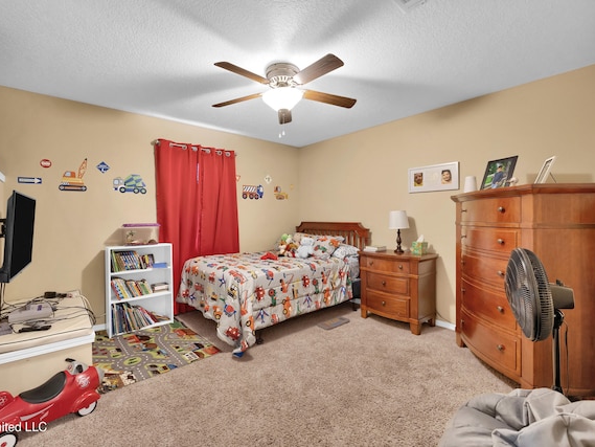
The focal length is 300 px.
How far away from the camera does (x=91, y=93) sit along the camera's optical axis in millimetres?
2981

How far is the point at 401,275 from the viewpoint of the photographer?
335cm

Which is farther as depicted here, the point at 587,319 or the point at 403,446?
the point at 587,319

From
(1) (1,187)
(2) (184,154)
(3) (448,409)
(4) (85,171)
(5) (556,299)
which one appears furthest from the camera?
(2) (184,154)

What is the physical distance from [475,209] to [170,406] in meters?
2.83

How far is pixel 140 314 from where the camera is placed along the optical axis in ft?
11.1

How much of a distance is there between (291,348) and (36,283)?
2.68 meters

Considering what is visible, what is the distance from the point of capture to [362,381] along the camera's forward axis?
2321mm

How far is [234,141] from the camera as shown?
451cm

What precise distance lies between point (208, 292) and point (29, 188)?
2086 millimetres

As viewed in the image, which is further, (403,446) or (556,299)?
(403,446)

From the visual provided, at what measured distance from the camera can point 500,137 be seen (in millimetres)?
3051

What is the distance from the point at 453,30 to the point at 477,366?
2613mm

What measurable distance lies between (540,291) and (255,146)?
4197 millimetres

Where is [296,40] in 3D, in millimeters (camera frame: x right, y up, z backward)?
(-11, 1307, -2122)

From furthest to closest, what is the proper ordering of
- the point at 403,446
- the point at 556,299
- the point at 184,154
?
1. the point at 184,154
2. the point at 403,446
3. the point at 556,299

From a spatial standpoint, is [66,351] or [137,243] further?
[137,243]

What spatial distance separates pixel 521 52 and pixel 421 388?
8.76ft

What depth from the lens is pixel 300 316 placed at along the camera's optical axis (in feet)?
12.5

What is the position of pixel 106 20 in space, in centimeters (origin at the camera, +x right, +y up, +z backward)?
(-124, 131, -189)

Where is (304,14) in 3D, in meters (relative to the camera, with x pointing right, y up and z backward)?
(0.04, 1.31, -1.87)

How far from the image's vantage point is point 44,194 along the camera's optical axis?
3.03 meters

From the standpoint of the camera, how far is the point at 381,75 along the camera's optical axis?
268cm
